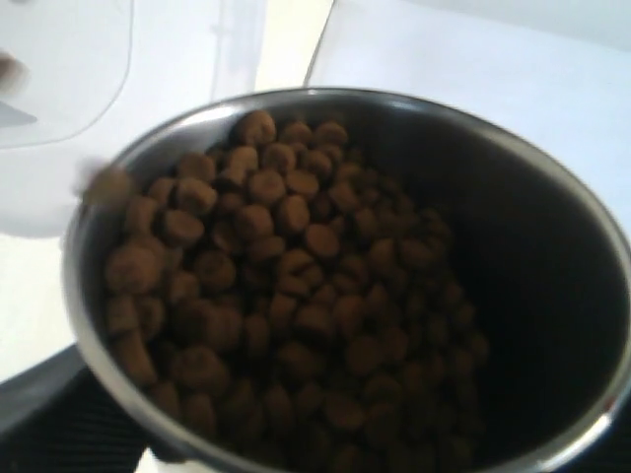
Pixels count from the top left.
steel mug in frame ... 1.
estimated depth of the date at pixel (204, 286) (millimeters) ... No date in view.
Distance (the point at (586, 29), the point at (404, 91)) (millimeters) ... 140
